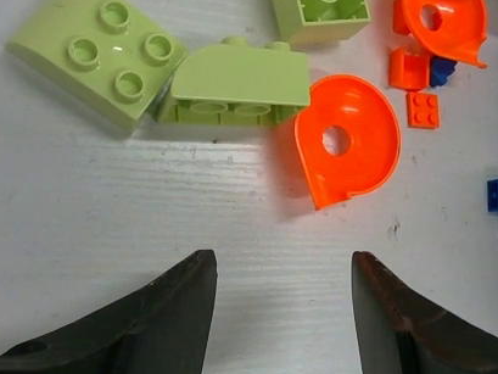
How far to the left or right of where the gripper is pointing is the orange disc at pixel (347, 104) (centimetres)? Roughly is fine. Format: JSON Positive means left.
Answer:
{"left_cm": -2}
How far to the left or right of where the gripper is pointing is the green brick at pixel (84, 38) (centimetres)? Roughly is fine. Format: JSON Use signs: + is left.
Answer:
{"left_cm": 6}
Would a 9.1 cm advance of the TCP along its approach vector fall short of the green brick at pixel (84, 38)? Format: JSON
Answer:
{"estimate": false}
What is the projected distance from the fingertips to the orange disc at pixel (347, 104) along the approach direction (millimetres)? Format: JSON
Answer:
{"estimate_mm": 72}
